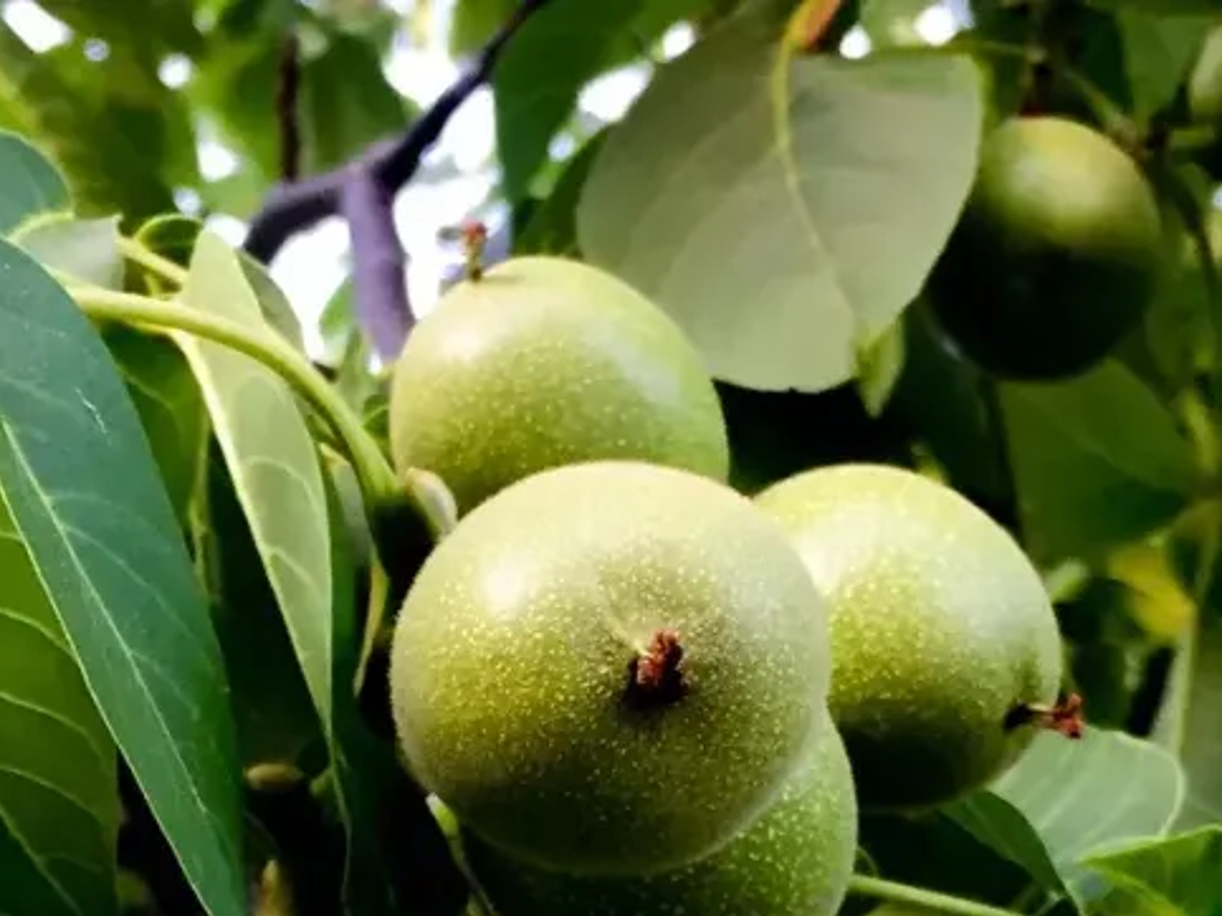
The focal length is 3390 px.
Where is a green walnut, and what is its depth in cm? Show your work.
Pixel: (611, 666)
Edge pixels: (398, 727), (818, 606)
Size in the image = sqrt((818 - 398)^2 + (727 - 606)^2) = 437 px
True size ≈ 4.4 cm
Distance from the camera = focal length * true size / size in the image = 3390 * 4.4 / 437 = 34.1 cm
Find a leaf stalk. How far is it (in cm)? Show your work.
Pixel: (266, 358)
Edge pixels: (79, 284), (403, 492)
Size in the image = sqrt((403 - 79)^2 + (492 - 284)^2) = 385 px
True size ≈ 4.1 cm
Distance from the camera = focal length * true size / size in the image = 3390 * 4.1 / 385 = 36.1 cm
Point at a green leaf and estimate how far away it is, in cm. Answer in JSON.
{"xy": [104, 575], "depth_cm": 32.3}
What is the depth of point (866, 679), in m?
0.39
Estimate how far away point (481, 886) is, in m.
0.38
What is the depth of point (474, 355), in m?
0.40
